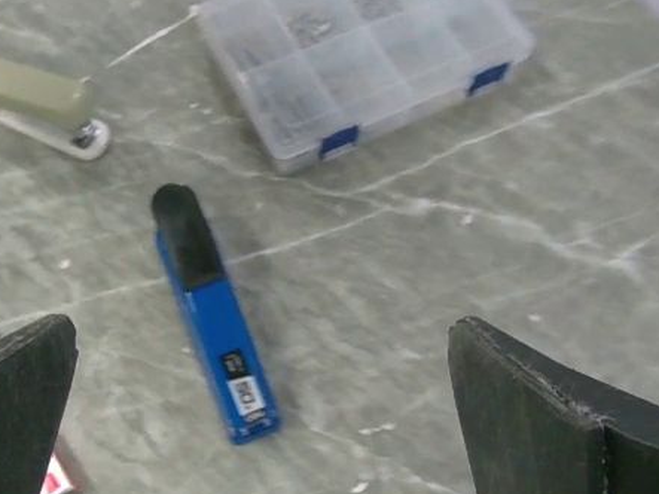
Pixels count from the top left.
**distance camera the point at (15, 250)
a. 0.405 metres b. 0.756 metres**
a

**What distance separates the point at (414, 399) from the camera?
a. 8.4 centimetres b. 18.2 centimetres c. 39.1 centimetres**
c

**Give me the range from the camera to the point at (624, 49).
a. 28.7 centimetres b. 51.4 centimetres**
b

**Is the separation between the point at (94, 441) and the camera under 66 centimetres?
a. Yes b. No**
a

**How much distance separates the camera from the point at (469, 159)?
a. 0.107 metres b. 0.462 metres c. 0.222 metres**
b

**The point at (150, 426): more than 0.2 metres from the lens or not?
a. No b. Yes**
b

